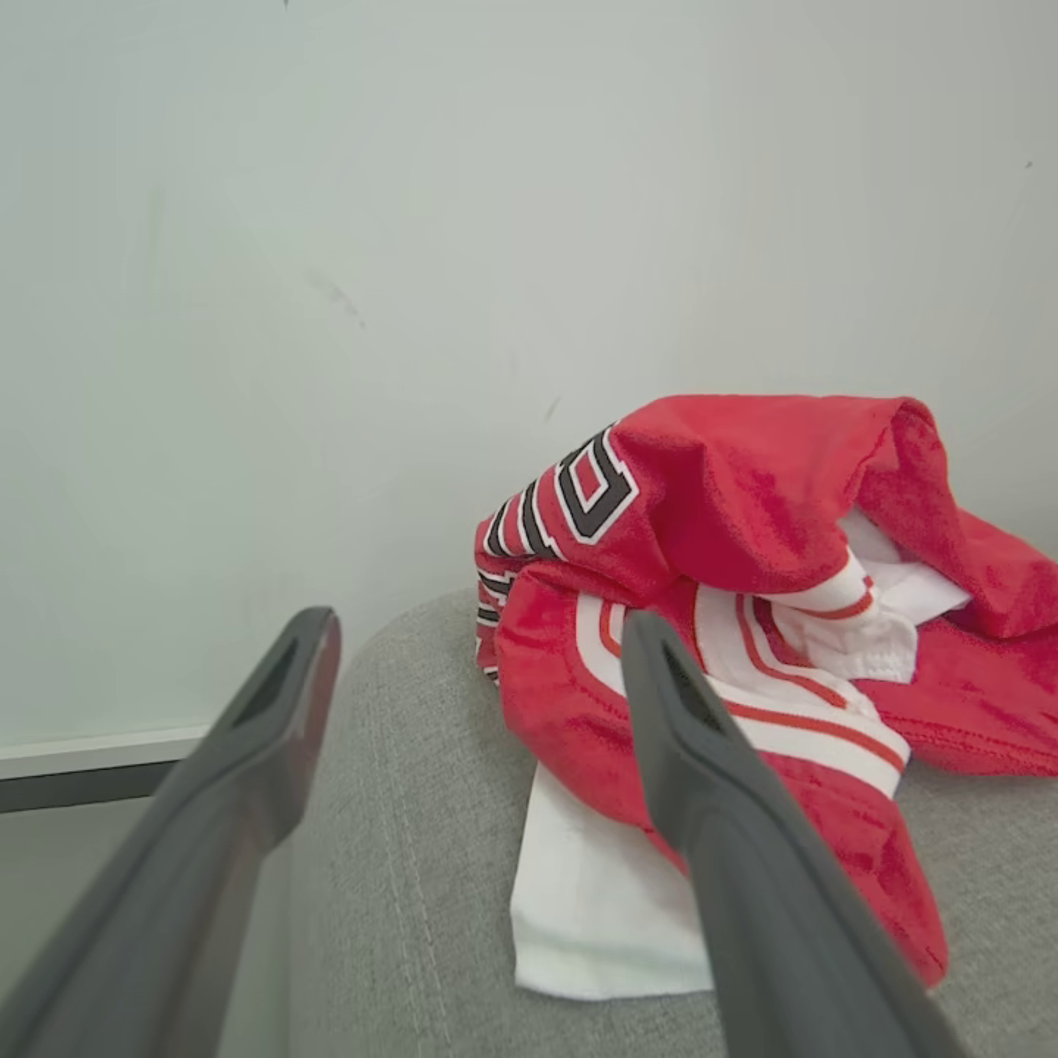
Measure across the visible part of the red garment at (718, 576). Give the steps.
True size ≈ 14.6 cm
Opposite edges: (566, 457), (969, 772)
Size in pixels = √((969 - 566)² + (772 - 457)²) = 512 px
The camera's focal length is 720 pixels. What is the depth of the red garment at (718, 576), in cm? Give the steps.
Depth = focal length · true size / size in pixels = 720 · 14.6 / 512 = 20.5 cm
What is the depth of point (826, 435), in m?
0.21
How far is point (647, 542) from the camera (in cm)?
22.2
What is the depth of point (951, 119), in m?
0.50
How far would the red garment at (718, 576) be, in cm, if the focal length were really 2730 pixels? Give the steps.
Depth = focal length · true size / size in pixels = 2730 · 14.6 / 512 = 77.8 cm
